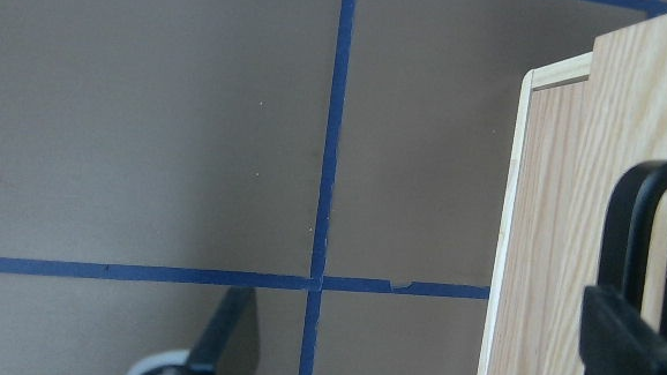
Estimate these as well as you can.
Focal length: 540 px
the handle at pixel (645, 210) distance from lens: 158 millimeters
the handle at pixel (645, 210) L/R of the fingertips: right
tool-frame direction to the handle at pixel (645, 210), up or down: up
